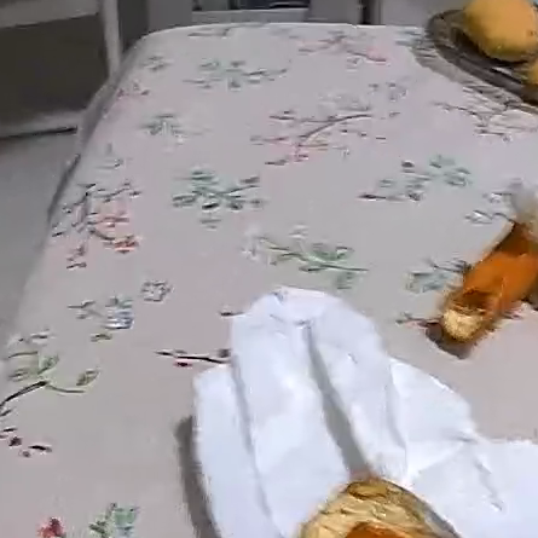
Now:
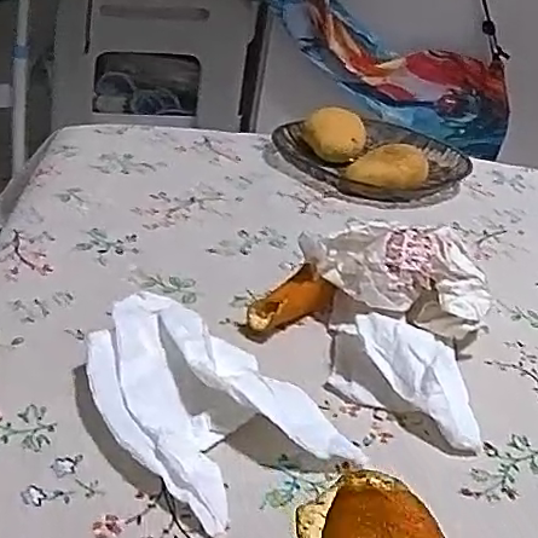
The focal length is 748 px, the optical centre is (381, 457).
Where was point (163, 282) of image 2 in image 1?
[304, 253]
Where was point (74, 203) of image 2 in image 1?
[166, 135]
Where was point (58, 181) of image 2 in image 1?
[145, 105]
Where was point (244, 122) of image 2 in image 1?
[367, 13]
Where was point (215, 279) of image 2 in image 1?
[379, 243]
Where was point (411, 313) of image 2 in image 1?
out of view
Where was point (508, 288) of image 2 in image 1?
out of view
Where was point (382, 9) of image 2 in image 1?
out of view
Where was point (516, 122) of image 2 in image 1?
out of view
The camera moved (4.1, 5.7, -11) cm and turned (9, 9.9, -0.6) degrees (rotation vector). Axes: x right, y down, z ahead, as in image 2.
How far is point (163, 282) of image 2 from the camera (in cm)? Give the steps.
Match in image 1: (304, 253)
Lens distortion: too large to triangulate
Depth by eye ≈ 36.0 cm
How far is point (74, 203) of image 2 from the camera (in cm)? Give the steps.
Match in image 1: (166, 135)
Lens distortion: too large to triangulate
Depth by eye ≈ 40.7 cm
